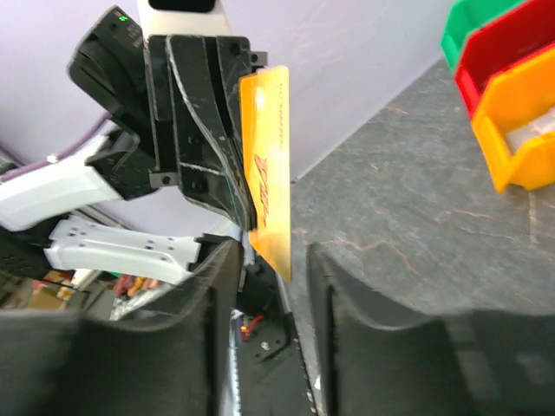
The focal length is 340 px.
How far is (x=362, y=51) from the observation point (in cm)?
66.2

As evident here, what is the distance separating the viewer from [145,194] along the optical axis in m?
0.347

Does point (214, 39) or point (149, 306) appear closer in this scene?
point (149, 306)

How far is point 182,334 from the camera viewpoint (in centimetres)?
6.1

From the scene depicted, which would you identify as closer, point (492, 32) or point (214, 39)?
point (214, 39)

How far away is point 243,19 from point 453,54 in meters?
0.358

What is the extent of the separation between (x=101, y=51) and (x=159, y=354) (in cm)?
27.1

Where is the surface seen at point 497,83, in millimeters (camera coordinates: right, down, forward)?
(253, -144, 384)

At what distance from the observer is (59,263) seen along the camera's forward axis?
0.442 meters

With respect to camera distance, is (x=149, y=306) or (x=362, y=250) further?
(x=362, y=250)

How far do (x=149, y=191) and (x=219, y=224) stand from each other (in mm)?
490

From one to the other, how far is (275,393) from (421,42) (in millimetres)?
679

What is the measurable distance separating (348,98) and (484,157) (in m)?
0.343

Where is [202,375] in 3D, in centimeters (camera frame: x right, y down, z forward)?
(-1.7, 3.8, 7.6)

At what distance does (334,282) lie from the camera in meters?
0.098

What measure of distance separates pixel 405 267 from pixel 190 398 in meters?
0.395

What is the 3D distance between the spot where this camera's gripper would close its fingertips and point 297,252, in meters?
0.437

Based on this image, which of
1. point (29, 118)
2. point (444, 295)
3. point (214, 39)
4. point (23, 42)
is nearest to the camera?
point (214, 39)

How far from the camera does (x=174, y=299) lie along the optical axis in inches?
3.40

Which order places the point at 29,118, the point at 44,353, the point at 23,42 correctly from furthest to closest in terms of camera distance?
the point at 29,118 > the point at 23,42 > the point at 44,353

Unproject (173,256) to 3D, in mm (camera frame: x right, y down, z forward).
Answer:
(-141, 64, 463)

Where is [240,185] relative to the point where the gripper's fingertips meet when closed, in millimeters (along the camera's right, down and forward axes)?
(-16, -30, 26)

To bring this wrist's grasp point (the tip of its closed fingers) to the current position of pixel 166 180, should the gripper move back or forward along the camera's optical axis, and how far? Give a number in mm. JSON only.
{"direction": "forward", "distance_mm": 85}

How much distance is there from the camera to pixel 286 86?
0.127 metres

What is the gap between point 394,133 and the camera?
1.928 ft

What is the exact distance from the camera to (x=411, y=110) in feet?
1.936

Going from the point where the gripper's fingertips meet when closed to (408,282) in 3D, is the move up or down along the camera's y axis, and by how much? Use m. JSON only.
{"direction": "down", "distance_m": 0.070}
